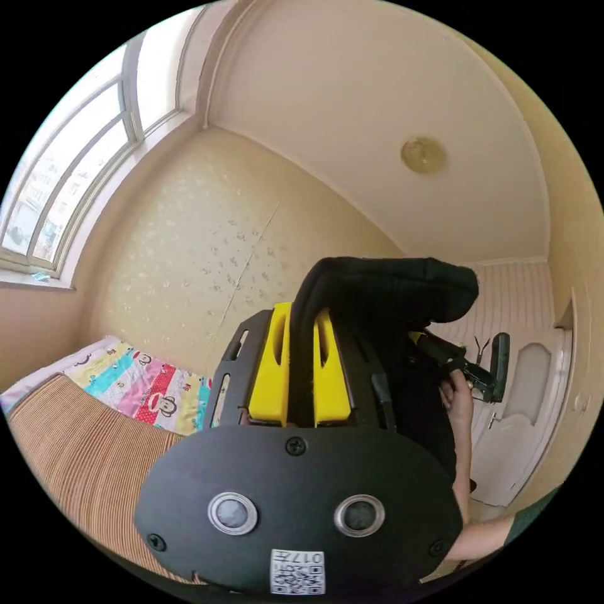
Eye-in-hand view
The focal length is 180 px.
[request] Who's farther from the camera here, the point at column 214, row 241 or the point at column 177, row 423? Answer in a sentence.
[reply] It's the point at column 214, row 241.
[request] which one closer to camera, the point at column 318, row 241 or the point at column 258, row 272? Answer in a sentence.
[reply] The point at column 258, row 272 is nearer the lens.
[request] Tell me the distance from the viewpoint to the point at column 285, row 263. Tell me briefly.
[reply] Approximately 1.66 m.
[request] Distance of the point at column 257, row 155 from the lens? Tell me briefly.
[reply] Approximately 1.47 m.
